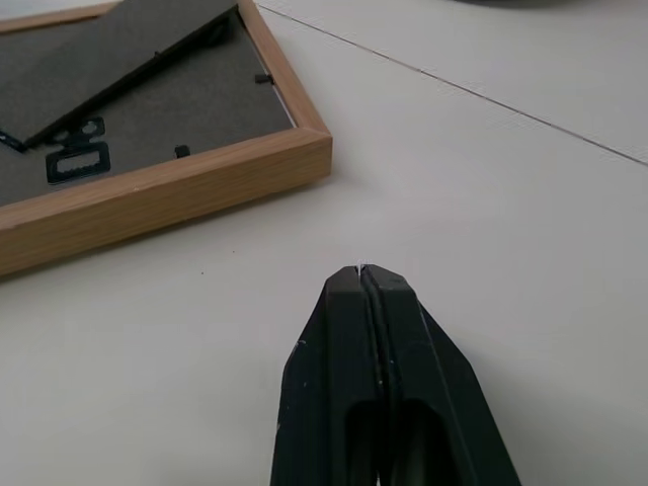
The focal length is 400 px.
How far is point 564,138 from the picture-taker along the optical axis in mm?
181

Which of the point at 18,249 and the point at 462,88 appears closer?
the point at 18,249

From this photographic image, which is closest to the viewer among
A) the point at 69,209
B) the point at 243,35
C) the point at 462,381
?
the point at 462,381

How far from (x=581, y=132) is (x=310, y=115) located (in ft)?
0.42

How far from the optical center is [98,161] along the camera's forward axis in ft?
0.47

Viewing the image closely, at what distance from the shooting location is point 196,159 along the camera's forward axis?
14.0 centimetres

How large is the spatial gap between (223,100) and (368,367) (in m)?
0.14

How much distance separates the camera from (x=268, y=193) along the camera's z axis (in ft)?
0.53

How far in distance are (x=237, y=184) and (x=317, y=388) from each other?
10.0 centimetres

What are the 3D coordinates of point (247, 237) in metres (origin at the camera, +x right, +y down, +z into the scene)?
(-0.027, -0.002, 0.150)

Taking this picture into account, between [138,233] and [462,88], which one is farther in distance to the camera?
[462,88]

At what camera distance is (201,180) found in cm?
13.9

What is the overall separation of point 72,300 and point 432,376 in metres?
0.13

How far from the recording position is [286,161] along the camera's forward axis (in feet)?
0.48

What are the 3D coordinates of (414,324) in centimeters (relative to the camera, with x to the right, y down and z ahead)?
(1.6, 1.4, 6.7)

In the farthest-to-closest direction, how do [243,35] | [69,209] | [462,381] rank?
[243,35] > [69,209] > [462,381]

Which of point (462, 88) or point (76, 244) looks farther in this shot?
point (462, 88)

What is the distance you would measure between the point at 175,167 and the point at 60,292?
0.195 feet

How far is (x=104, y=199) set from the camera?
131 mm

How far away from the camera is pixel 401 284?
0.258ft

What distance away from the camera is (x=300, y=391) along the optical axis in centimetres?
6.0

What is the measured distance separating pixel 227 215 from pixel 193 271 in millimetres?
27

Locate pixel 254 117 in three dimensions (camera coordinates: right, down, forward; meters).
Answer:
(-0.025, -0.049, 0.155)
